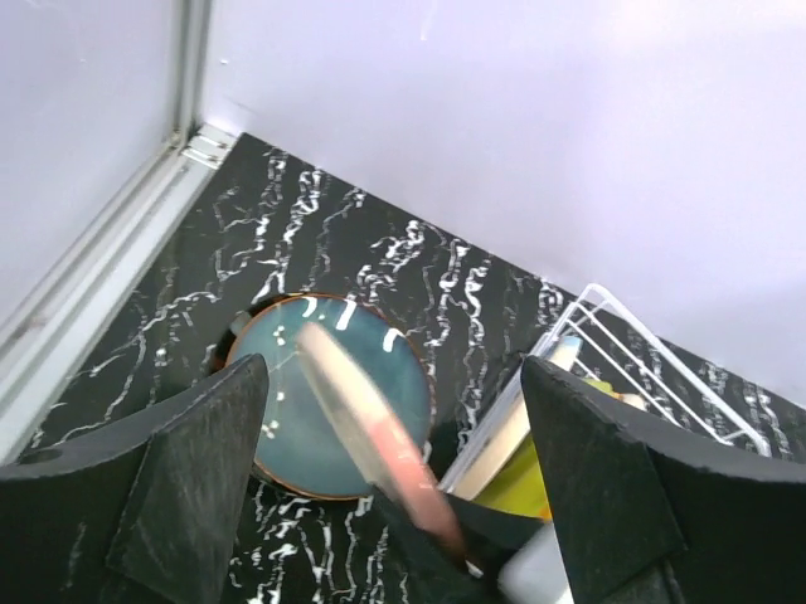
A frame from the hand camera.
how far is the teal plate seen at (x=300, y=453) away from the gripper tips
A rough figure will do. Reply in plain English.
From the fingertips, the distance to the teal plate comes to 34cm.
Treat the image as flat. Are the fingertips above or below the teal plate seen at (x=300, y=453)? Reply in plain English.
In the image, the fingertips are above the teal plate seen at (x=300, y=453).
